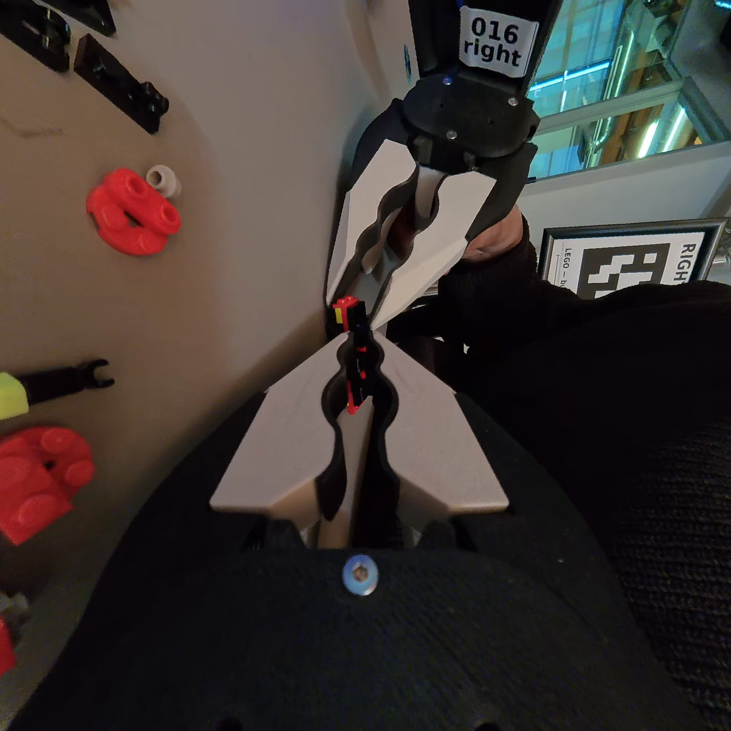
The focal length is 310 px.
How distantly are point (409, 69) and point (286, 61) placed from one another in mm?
322

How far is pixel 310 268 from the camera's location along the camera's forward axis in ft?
0.493

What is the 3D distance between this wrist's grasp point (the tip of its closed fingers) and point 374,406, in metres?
0.089

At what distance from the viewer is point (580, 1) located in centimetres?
380.4

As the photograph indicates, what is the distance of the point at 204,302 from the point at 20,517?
6.2cm

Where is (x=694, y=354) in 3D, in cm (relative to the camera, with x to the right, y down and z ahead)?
(22.4, -0.7, 20.9)

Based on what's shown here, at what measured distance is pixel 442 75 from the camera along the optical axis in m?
0.181

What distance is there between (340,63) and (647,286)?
330 millimetres

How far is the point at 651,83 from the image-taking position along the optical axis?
127.88 inches

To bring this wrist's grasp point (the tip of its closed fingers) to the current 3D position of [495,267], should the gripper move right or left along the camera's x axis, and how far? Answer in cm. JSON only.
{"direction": "right", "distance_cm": 11.8}

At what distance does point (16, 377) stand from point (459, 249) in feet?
0.526

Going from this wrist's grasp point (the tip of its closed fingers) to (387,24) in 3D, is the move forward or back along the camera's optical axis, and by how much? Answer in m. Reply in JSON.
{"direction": "forward", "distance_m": 0.126}

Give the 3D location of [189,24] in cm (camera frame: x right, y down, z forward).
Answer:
(-5.2, -10.0, 9.0)

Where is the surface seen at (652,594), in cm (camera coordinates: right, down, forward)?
(13.4, 10.7, 14.4)

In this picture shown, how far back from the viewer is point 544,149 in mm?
3923

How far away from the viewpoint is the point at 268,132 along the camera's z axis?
0.401 feet

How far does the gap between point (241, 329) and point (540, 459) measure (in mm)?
205

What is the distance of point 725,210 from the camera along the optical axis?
220.8 centimetres

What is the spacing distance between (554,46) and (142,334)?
246.62 inches

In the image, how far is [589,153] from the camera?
12.680ft

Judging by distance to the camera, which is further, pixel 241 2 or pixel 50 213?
pixel 241 2

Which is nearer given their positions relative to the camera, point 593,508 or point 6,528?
point 6,528

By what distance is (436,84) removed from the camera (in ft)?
0.586

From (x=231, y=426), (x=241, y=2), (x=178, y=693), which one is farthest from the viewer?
(x=241, y=2)

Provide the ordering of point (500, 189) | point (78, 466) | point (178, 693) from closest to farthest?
point (178, 693) < point (78, 466) < point (500, 189)

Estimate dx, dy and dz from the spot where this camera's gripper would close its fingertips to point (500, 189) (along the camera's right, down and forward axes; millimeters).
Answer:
(70, -78, 8)

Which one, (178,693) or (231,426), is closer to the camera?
(178,693)
